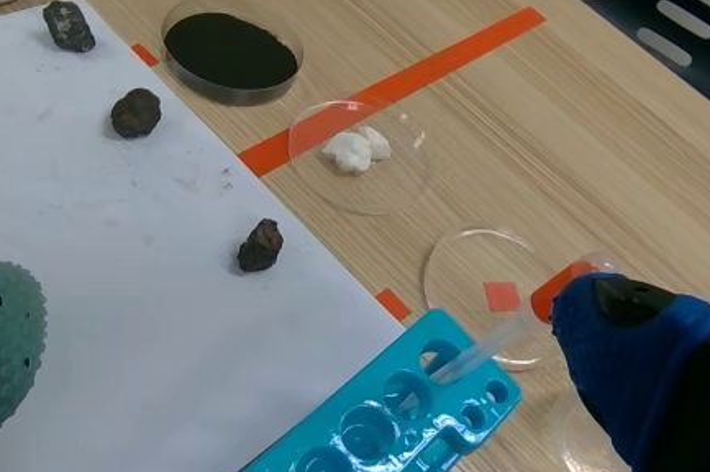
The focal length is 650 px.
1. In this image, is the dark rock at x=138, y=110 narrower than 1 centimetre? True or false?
false
